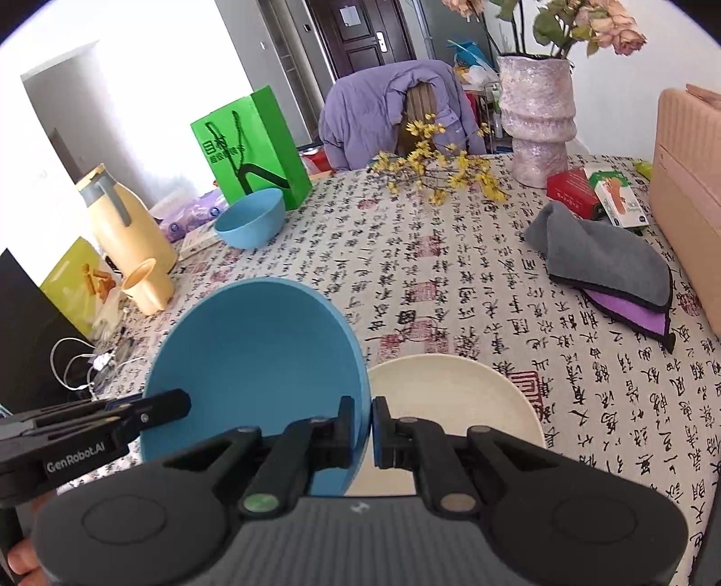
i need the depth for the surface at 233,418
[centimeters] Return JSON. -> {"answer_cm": 18.5}
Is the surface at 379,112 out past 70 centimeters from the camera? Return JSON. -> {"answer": true}
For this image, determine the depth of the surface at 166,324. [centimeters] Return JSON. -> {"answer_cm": 53.1}
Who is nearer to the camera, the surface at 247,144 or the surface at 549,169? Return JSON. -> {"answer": "surface at 549,169"}
